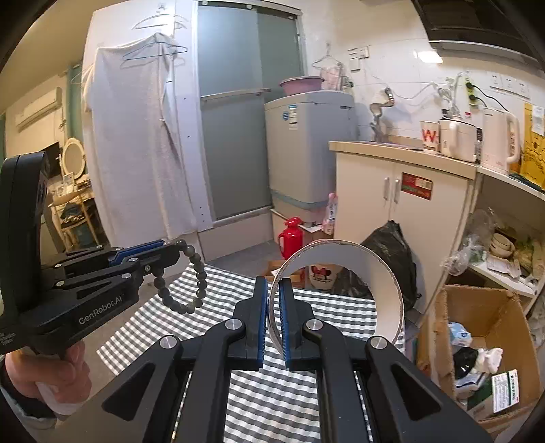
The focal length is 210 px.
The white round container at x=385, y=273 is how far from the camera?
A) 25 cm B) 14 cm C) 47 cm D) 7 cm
B)
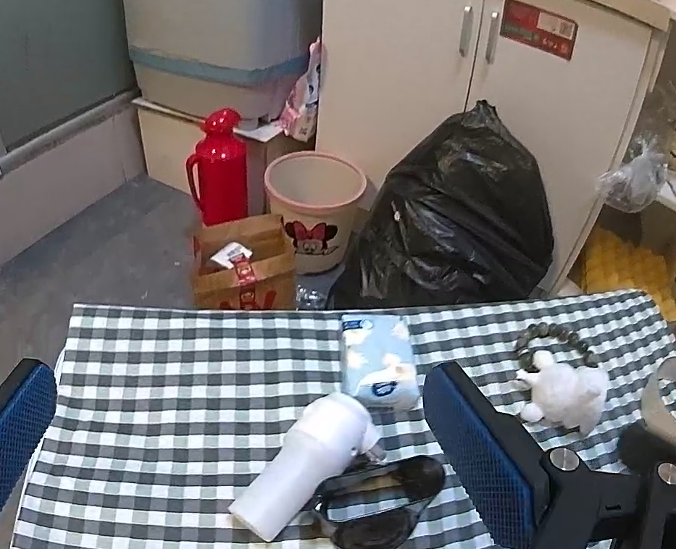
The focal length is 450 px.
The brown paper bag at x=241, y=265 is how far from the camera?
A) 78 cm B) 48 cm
A)
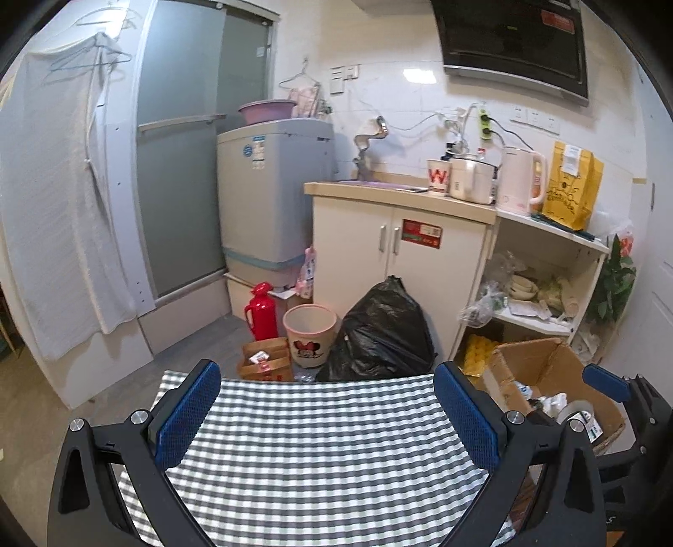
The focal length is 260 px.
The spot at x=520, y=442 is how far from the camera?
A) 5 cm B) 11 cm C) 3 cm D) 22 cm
A)
